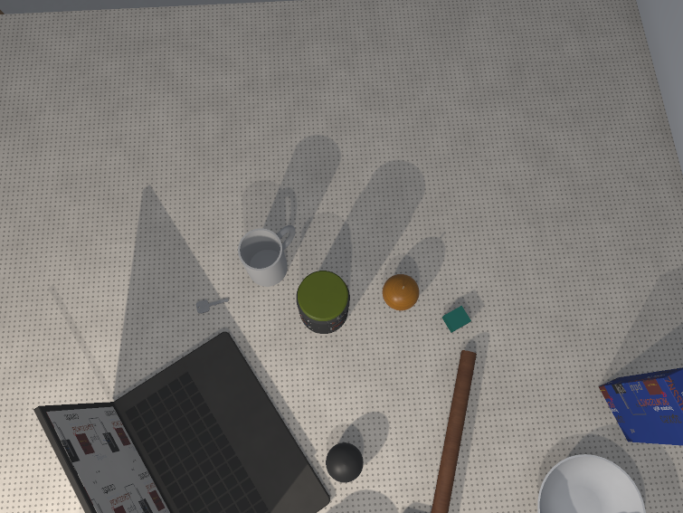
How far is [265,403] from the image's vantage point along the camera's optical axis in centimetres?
85.2

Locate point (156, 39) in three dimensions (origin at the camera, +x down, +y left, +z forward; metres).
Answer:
(-0.421, 0.360, 1.059)

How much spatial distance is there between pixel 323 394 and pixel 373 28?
70.6 centimetres

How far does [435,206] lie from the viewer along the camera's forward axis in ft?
3.172

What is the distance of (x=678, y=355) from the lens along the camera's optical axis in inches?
35.34

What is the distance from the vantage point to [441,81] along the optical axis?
1.042m

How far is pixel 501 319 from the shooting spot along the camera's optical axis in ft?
2.985

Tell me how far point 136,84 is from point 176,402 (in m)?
0.595

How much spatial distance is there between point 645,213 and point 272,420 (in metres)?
0.737

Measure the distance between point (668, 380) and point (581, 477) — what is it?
0.226m

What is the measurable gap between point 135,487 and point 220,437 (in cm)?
13.7

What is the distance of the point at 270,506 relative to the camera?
2.655 ft

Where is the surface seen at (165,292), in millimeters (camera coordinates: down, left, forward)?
(61, 297, 913)

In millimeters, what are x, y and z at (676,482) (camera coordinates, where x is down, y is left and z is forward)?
(350, -517, 840)

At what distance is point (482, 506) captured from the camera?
0.825 meters

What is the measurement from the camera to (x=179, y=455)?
0.827m

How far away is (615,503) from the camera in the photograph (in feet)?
2.693

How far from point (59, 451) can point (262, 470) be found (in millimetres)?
294
